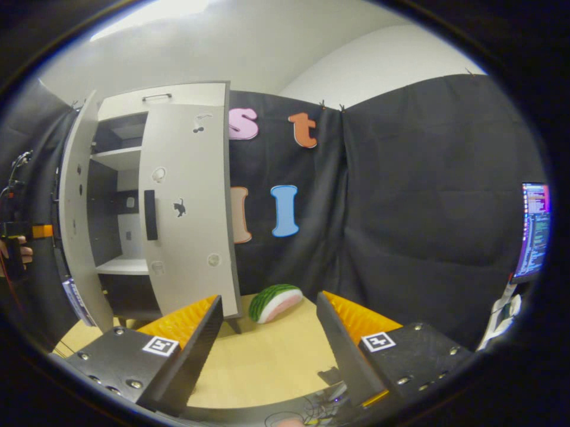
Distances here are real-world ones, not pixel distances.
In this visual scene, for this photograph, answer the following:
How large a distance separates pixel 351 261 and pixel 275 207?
0.656m

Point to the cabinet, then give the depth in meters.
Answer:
(123,172), 0.592 meters

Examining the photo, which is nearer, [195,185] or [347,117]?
[195,185]

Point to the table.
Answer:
(271, 362)

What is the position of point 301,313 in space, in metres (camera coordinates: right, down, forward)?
(0.093, 0.538, 0.785)

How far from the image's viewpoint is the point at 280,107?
1.030 metres

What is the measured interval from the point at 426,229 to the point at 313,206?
67.1 cm

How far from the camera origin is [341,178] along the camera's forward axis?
3.917 feet

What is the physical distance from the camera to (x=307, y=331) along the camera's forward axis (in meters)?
0.648

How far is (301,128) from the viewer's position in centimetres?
108.5

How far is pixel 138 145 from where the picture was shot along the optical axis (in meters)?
0.629

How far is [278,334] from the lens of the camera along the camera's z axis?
0.627 m

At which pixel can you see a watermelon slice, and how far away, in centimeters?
(274,301), 72.6 centimeters

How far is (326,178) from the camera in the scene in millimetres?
1141

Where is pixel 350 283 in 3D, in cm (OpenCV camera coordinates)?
(45.4, 53.5, 115.6)

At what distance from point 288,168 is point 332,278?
0.871 metres

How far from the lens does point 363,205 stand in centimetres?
110.0

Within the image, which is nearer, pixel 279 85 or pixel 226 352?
pixel 226 352

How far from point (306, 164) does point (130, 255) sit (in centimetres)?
108.4

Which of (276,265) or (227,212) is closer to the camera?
(227,212)
